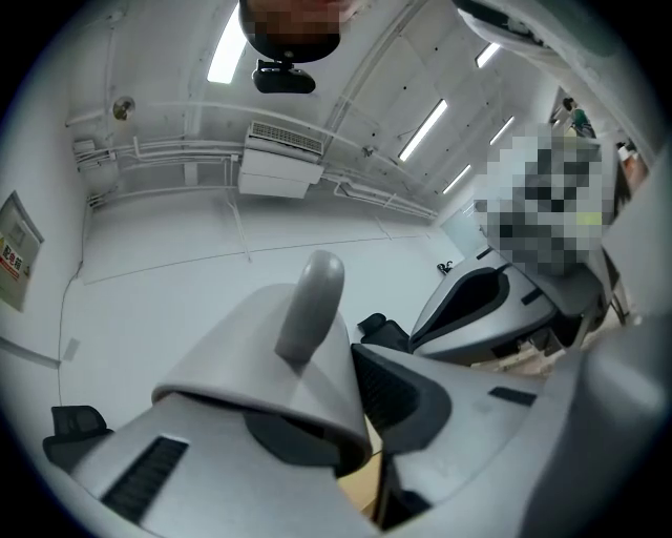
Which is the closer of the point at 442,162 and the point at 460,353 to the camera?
the point at 460,353

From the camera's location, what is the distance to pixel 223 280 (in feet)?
3.868

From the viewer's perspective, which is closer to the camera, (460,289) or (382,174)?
(460,289)

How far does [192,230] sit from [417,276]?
328.2 centimetres

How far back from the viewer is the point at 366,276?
2051 millimetres

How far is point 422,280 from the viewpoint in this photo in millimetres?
2732

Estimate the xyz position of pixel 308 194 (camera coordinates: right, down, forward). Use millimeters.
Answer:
(-514, -1252, 2550)

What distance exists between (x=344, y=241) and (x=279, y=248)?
975 mm

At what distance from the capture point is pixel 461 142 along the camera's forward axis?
10.758ft

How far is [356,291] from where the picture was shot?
5.956 feet

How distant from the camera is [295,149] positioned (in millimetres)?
1487

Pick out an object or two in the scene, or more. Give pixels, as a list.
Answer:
- cup (281, 361)

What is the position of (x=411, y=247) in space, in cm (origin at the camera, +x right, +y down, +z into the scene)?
(160.5, -45.0, 329.6)

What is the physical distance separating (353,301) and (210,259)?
1.480m

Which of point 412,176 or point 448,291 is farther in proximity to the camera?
point 412,176

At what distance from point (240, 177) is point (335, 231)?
4.629ft

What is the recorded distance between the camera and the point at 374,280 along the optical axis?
2081mm

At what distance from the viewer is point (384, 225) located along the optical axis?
3.244m
